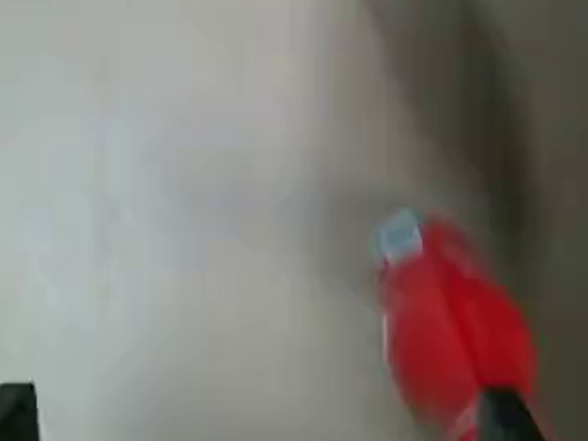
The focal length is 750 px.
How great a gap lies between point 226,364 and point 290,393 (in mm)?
36

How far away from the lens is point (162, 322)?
38.8 centimetres

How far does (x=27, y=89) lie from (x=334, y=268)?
0.173m

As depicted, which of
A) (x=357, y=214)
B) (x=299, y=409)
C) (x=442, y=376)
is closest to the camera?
(x=442, y=376)

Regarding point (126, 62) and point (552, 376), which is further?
point (552, 376)

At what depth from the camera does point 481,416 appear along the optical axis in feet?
0.441

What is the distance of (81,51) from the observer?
0.351 meters

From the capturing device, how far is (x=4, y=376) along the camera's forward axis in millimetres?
399

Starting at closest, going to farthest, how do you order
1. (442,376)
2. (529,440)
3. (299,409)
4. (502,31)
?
(529,440) → (442,376) → (502,31) → (299,409)

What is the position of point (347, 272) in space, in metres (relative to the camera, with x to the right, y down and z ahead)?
(0.027, 0.025, 0.378)

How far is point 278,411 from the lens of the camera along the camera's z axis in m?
0.400

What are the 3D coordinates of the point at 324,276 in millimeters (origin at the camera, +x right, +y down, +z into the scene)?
(16, 27, 379)

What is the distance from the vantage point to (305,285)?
0.381m

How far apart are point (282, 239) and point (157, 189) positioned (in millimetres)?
66

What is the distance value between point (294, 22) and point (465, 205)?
122 millimetres

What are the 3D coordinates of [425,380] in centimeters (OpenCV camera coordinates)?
(4.3, 5.3, 25.2)

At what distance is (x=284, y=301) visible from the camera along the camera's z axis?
0.383 m

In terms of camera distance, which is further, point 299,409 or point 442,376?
point 299,409

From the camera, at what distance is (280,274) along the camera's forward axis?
0.379 metres

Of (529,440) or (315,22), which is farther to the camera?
(315,22)

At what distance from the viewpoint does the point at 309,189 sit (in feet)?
1.204

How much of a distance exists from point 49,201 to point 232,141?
97 mm

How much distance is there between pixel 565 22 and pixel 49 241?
0.895 feet
